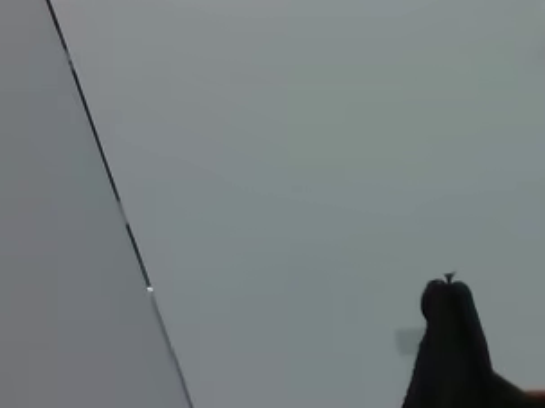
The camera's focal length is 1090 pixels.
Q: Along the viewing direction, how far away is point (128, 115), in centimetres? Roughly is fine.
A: 98 cm
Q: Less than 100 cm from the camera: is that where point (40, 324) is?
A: Yes
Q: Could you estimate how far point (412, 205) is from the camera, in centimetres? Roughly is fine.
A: 90 cm
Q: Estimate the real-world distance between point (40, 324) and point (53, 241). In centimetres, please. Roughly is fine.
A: 8 cm
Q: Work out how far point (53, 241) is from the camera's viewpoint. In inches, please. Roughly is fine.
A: 34 in
